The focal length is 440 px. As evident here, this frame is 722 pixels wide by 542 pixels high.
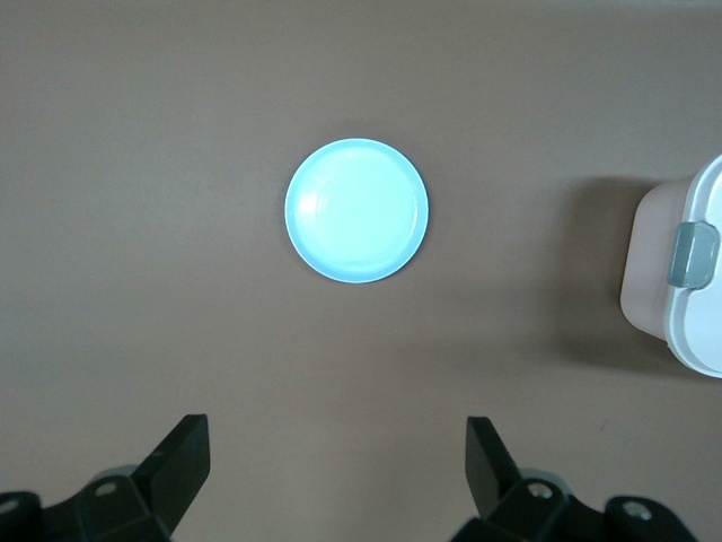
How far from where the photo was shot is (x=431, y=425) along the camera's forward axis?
610mm

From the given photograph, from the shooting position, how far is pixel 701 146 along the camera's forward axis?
57.0 centimetres

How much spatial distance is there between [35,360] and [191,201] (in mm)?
318

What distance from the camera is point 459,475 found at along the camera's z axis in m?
0.616

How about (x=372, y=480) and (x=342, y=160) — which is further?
(x=372, y=480)

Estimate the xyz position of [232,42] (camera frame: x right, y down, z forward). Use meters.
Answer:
(-0.172, -0.305, 0.567)

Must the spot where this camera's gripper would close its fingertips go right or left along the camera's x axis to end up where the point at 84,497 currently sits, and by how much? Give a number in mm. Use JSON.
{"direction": "left", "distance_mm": 56}

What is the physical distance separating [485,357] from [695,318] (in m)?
0.244

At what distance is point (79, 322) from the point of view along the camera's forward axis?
60.4 centimetres

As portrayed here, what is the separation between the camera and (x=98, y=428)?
61.7 centimetres

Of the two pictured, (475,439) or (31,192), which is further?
(31,192)

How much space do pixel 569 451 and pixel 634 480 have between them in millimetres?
104

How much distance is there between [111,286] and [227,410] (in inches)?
9.25

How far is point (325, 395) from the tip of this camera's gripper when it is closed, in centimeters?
45.8

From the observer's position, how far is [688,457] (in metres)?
0.609

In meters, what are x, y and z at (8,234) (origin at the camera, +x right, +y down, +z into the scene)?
(-0.489, -0.057, 0.595)

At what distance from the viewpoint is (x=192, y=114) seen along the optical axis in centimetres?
57.7

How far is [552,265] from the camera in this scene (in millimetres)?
588

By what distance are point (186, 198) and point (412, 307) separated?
338 mm

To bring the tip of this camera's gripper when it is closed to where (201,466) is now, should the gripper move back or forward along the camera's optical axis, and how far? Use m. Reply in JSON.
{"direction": "back", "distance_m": 0.018}

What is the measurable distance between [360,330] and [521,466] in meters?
0.300

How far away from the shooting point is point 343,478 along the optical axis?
619mm

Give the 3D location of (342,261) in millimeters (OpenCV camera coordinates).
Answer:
(-30, -19, 586)

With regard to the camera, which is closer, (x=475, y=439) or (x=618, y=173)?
(x=475, y=439)

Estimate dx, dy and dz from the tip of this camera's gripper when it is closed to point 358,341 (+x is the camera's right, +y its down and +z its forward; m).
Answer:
(0.002, 0.028, 0.436)
